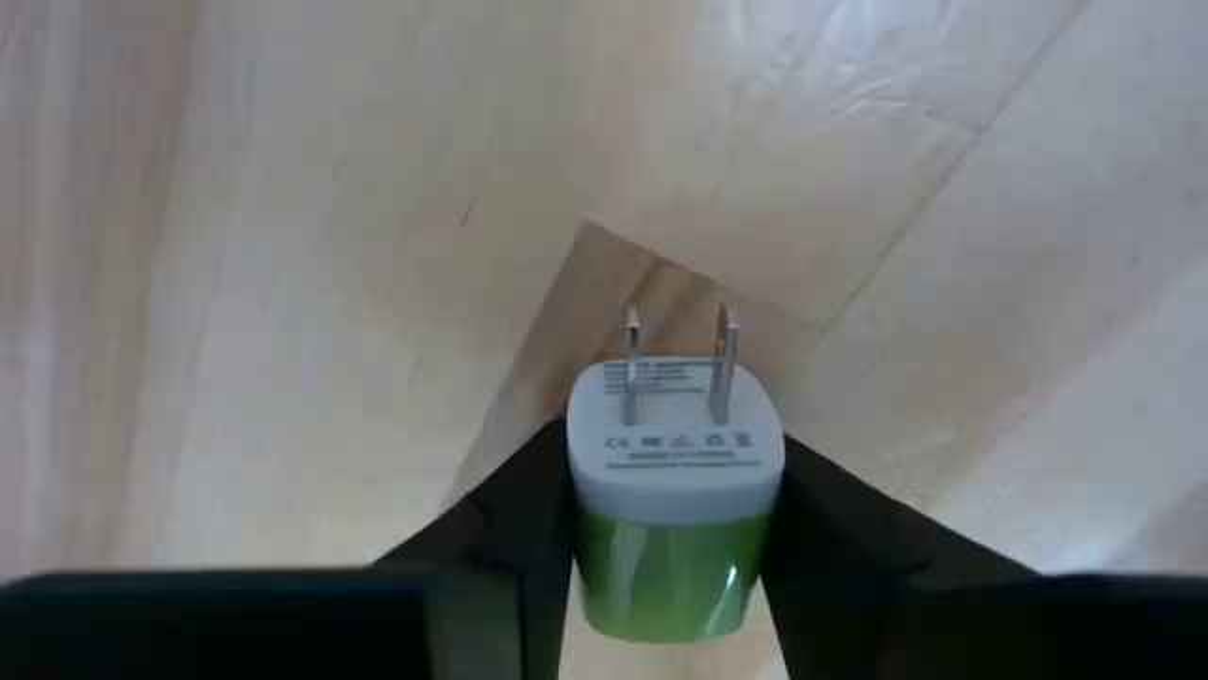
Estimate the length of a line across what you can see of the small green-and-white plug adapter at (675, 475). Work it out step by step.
Actual size ~ 4.2 cm
Endpoints: (671, 358), (683, 641)
Apparent size = sqrt((683 - 671)**2 + (641 - 358)**2) = 283 px
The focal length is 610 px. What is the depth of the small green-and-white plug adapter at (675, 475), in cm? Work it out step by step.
Depth = focal length * actual size / apparent size = 610 * 4.2 / 283 = 9.1 cm
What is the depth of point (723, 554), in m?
0.08
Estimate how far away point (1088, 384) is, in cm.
10.5
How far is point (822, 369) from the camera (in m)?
0.10
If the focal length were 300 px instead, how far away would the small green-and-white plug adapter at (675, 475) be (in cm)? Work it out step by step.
Depth = focal length * actual size / apparent size = 300 * 4.2 / 283 = 4.5 cm
